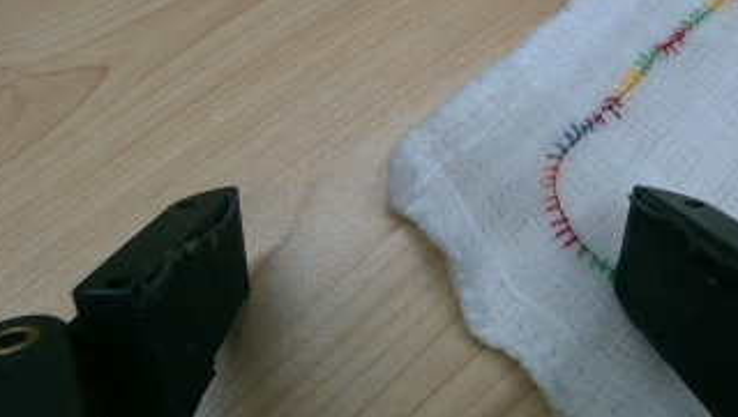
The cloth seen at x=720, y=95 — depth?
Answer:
~0.123 metres
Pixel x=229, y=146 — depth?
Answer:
~0.120 metres
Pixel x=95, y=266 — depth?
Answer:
~0.107 metres
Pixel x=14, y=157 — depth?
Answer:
~0.120 metres
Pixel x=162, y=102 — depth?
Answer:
~0.127 metres
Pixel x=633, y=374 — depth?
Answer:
~0.081 metres
